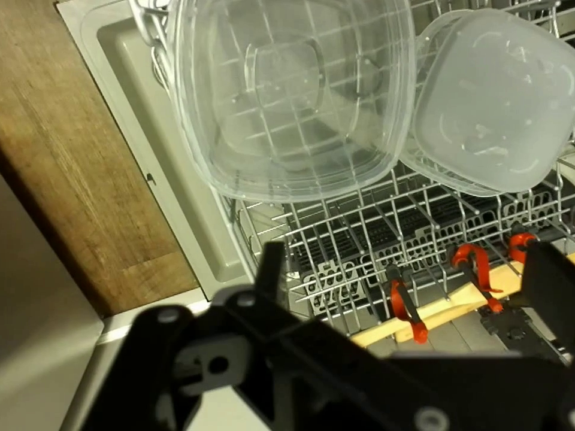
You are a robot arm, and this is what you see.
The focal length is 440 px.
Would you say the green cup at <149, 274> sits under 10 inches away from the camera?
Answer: Not in the image.
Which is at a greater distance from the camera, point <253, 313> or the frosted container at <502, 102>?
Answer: The frosted container at <502, 102>.
